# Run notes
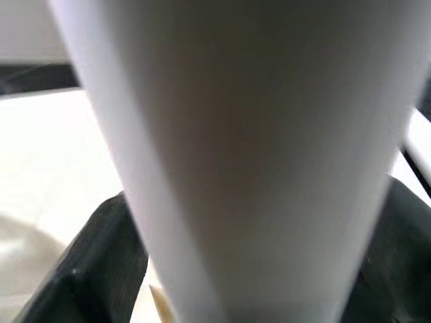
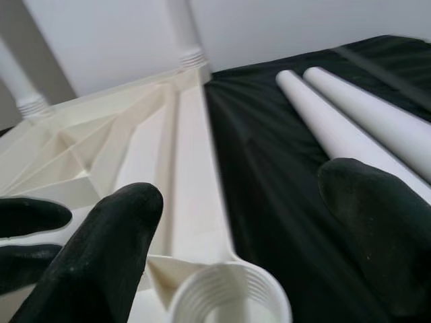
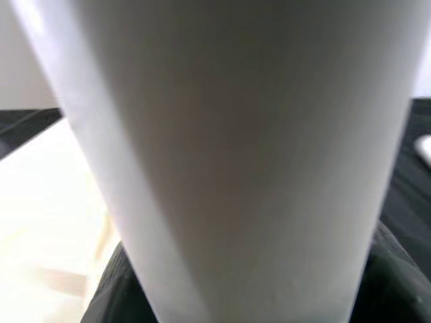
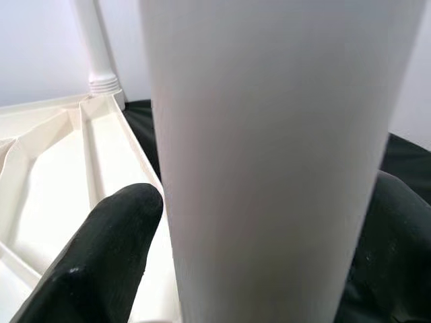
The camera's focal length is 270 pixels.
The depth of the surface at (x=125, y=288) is 65 millimetres.
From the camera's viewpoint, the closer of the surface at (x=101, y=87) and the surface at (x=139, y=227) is the surface at (x=139, y=227).
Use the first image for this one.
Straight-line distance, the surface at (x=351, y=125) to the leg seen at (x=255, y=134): 17 millimetres.
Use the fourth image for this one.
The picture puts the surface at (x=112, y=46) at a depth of 455 millimetres.
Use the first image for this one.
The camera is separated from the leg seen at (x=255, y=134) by 40 millimetres.
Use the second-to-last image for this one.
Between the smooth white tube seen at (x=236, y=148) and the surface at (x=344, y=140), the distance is 21 millimetres.
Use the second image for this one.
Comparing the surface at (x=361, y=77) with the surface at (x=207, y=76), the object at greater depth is the surface at (x=207, y=76).
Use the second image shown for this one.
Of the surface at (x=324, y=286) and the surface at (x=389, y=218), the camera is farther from the surface at (x=324, y=286).
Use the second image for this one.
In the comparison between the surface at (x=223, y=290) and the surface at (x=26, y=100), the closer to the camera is the surface at (x=223, y=290).
